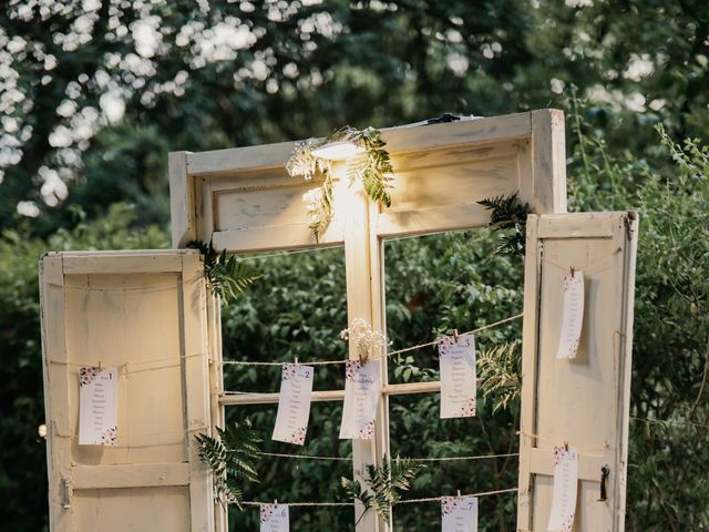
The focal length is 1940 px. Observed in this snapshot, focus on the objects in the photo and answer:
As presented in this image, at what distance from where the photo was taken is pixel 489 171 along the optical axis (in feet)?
18.2

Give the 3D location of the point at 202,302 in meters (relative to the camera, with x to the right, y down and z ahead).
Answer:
(-0.48, 0.11, 6.15)

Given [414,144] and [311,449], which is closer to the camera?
[414,144]

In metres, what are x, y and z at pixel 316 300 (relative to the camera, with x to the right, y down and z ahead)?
(-0.16, 0.15, 8.21)

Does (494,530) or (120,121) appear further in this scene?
(120,121)

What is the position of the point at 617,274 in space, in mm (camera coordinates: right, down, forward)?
(676, 21, 4988)

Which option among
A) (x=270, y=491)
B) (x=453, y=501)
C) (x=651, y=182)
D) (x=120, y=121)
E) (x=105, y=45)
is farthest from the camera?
(x=120, y=121)

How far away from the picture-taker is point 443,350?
5.58 m

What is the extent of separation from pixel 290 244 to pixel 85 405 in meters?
0.81

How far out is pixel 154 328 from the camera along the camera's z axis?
6.14 meters

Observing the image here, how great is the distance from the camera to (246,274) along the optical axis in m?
6.13

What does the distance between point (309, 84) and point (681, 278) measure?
7.06 metres

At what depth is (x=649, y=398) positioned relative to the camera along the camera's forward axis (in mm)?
7296

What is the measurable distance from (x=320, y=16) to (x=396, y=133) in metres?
6.65

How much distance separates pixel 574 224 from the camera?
16.8ft

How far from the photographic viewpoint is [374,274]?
578 cm

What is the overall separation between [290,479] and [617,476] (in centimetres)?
349

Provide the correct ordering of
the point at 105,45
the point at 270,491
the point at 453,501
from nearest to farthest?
the point at 453,501 → the point at 270,491 → the point at 105,45

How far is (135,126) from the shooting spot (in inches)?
520

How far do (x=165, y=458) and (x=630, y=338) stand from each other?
1734mm

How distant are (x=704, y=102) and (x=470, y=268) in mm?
3385

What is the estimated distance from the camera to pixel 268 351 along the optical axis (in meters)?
8.45

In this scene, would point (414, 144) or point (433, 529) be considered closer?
point (414, 144)
